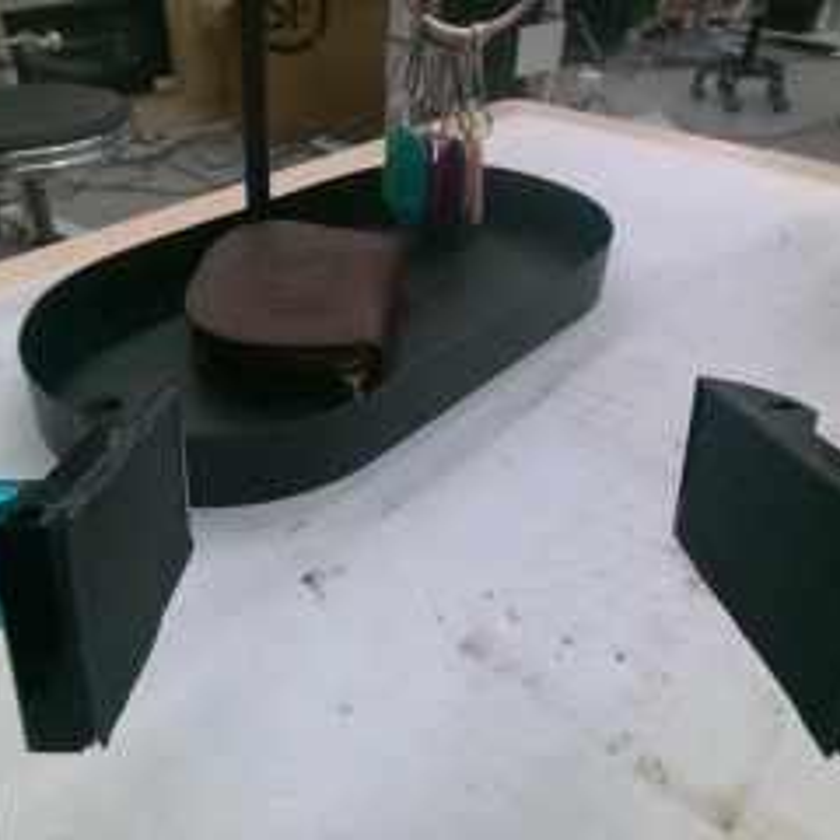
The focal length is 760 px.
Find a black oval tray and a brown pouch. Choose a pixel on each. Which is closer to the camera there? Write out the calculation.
Black oval tray: pixel (505, 281), depth ≈ 38.3 cm
Brown pouch: pixel (292, 288), depth ≈ 31.2 cm
Depths: 31.2 < 38.3
Answer: brown pouch
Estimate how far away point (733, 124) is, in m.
2.888
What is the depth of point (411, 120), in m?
0.386
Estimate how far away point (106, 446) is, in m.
0.086
